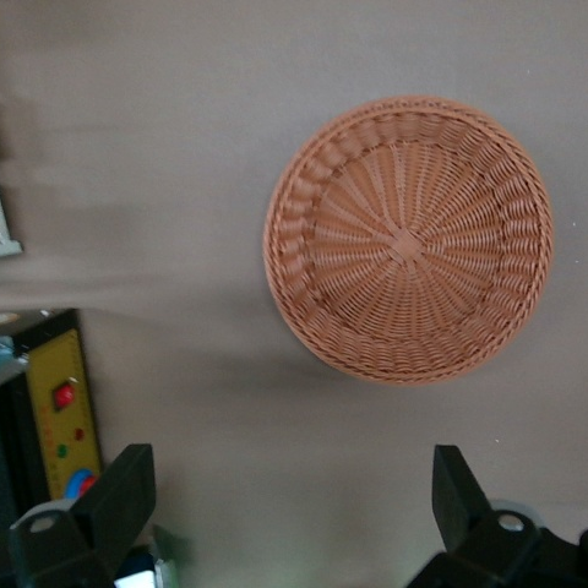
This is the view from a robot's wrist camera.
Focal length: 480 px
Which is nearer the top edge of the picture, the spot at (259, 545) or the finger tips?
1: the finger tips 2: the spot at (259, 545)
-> 1
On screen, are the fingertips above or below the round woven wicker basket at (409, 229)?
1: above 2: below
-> 2
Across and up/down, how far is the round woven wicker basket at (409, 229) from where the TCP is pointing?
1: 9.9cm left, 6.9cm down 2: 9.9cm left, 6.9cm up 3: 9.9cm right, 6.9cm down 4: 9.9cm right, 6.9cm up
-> 4
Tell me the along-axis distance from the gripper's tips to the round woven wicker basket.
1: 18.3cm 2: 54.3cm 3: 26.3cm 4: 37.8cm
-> 4
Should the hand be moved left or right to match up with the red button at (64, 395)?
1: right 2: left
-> 2
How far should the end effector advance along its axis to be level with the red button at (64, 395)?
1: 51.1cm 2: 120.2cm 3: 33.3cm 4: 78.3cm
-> 3
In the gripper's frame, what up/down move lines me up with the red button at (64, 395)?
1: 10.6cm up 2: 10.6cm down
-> 2
